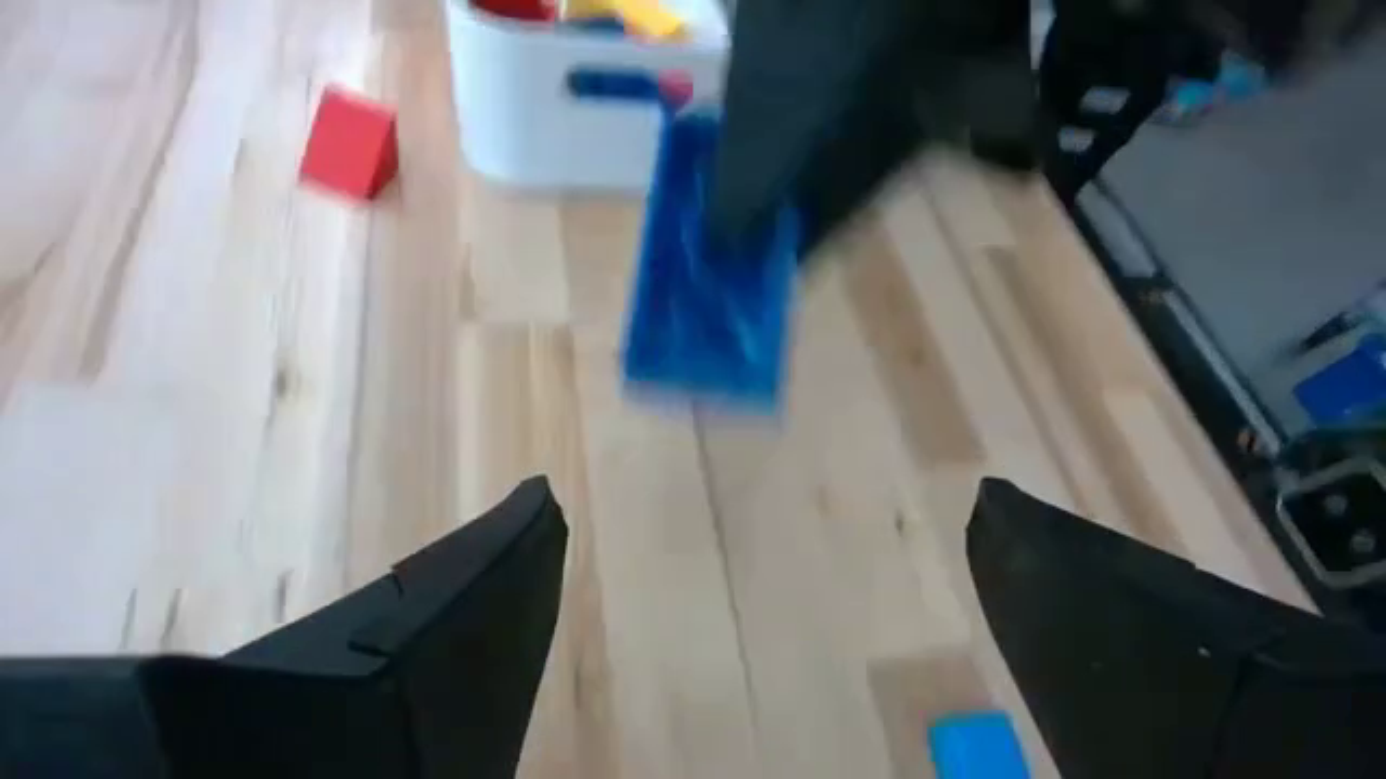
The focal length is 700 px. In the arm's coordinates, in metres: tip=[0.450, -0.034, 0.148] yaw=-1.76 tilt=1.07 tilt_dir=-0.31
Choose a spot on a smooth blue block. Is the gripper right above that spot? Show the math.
Smooth blue block: at (975, 745)
Spot straight below the gripper: (637, 741)
Offset right in the picture ≈ 0.106 m
Offset up in the picture ≈ 0.002 m
Picture right, in the arm's axes = (cos(yaw), sin(yaw)) = (cos(-1.76), sin(-1.76)) = (-0.188, -0.982)
Picture up, in the arm's axes = (-sin(yaw), cos(yaw)) = (0.982, -0.188)
Move = offset right * picture right + offset up * picture up = 0.106 * (-0.188, -0.982) + 0.002 * (0.982, -0.188) = (-0.018, -0.104) m
New position = tip + move = (0.450, -0.034) + (-0.018, -0.104) = (0.432, -0.138) m
Distance to move = sqrt((-0.018)^2 + (-0.104)^2) = 0.106 m
Lined up (within 0.02 m)? 0.106 >= 0.02, so no
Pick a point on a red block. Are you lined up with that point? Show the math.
Red block: at (354, 143)
Spot straight below the gripper: (637, 741)
Offset right in the picture ≈ -0.138 m
Offset up in the picture ≈ 0.208 m
Picture right, in the arm's axes = (cos(yaw), sin(yaw)) = (cos(-1.76), sin(-1.76)) = (-0.188, -0.982)
Picture up, in the arm's axes = (-sin(yaw), cos(yaw)) = (0.982, -0.188)
Move = offset right * picture right + offset up * picture up = -0.138 * (-0.188, -0.982) + 0.208 * (0.982, -0.188) = (0.230, 0.096) m
New position = tip + move = (0.450, -0.034) + (0.230, 0.096) = (0.680, 0.062) m
Distance to move = sqrt(0.230^2 + 0.096^2) = 0.249 m
Lined up (within 0.02 m)? 0.249 >= 0.02, so no
